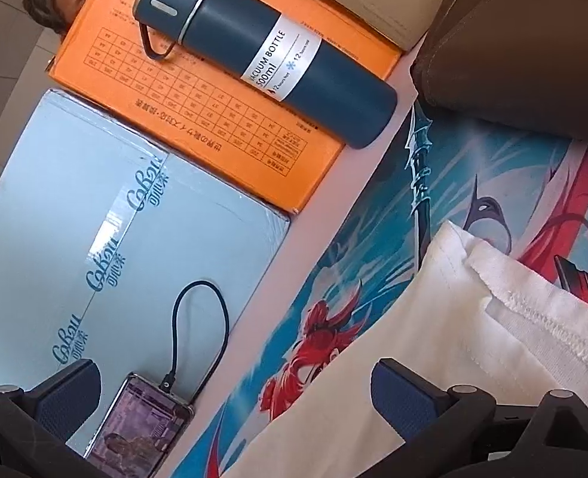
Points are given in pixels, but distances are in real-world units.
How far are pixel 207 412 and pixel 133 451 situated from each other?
0.367ft

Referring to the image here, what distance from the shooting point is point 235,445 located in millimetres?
286

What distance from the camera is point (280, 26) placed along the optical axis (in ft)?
1.057

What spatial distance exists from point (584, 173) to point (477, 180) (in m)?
0.068

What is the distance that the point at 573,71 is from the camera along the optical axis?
5.06 inches

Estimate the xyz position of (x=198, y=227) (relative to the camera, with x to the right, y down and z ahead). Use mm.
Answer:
(-91, -12, 420)

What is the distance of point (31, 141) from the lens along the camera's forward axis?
14.47 inches

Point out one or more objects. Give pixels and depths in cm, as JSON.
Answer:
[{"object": "folded brown garment", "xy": [577, 15], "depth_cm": 13.4}, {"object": "blue bottle", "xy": [266, 51], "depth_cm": 32.4}]

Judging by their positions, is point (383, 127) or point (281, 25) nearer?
point (281, 25)

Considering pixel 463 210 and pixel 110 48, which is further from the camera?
pixel 110 48

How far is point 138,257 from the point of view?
40.6cm

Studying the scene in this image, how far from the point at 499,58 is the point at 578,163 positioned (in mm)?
61

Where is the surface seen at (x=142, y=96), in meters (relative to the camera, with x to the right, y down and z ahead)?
(-0.139, -0.136, 0.388)

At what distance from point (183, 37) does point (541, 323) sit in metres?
0.317

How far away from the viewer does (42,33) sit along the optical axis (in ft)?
11.096

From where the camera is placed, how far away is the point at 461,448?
0.069m

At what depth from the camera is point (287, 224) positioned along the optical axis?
0.448m

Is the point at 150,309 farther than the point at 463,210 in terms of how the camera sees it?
Yes
